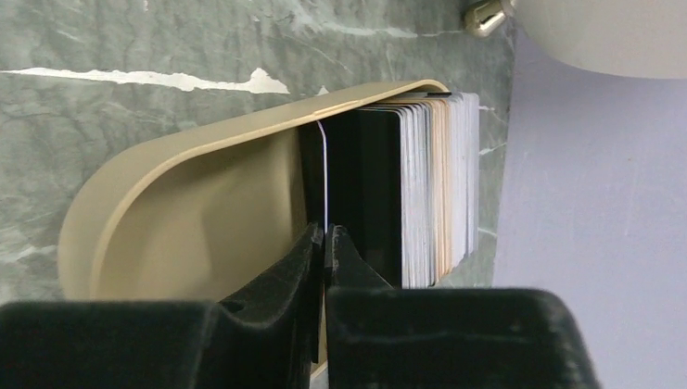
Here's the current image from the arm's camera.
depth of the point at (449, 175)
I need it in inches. 7.3
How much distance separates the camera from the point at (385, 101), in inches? 6.8
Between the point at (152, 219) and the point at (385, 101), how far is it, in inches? 4.1
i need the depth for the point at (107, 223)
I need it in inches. 3.8
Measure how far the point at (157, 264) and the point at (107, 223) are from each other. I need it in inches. 2.1
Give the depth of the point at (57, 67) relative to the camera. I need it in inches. 4.6
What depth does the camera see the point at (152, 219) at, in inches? 5.6
